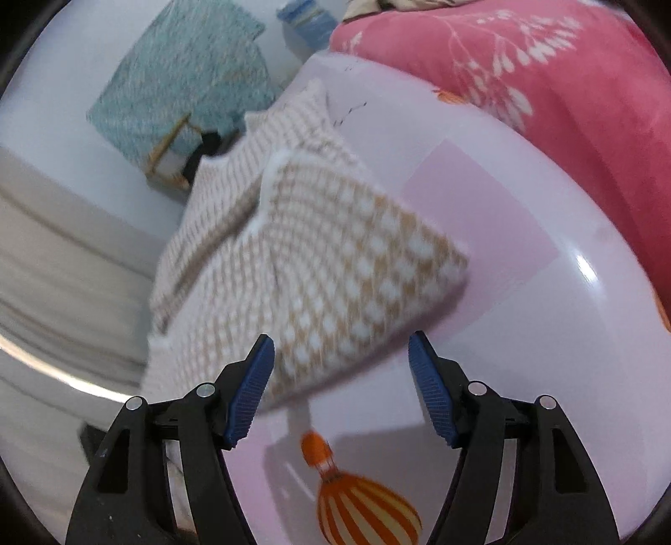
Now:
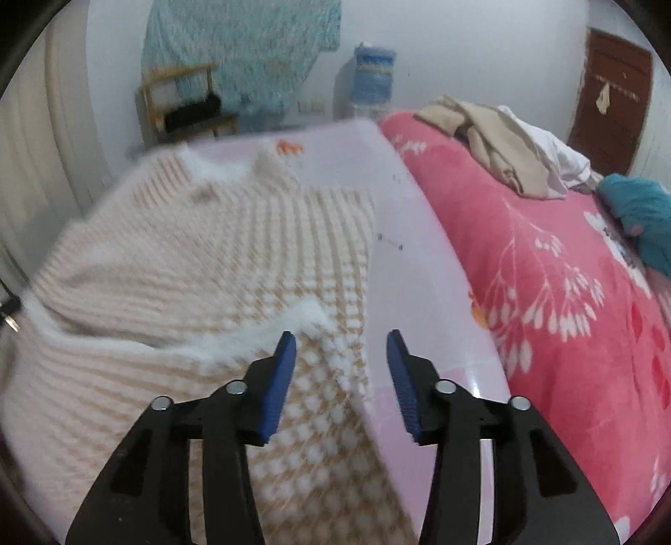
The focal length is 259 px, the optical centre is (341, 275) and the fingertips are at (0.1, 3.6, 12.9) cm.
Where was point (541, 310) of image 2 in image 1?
[505, 56]
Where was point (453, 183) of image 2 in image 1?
[391, 37]
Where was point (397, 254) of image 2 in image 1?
[363, 109]
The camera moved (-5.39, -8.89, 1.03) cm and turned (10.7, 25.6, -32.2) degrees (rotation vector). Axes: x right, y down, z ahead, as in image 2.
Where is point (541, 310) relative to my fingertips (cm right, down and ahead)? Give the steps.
Same point in image 1: (505, 56)
Lens distortion: too large to triangulate
Depth by eye: about 16.8 cm
Right of the camera: about 16.8 cm
Down from the camera: about 2.9 cm
From the fingertips = (right, down, depth) - fingertips = (16.8, 2.9, 16.8) - (0.1, 3.6, 12.9) = (16.7, -0.7, 3.9) cm
Between the fingers? no
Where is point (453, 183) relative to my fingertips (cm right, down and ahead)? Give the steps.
Same point in image 1: (391, 37)
Lens distortion: too large to triangulate
Depth by eye: about 29.6 cm
Right of the camera: about 14.4 cm
Down from the camera: about -11.9 cm
From the fingertips = (right, down, depth) - fingertips = (14.4, -11.9, 29.6) - (0.1, 3.6, 12.9) = (14.3, -15.5, 16.7) cm
Between the fingers? no
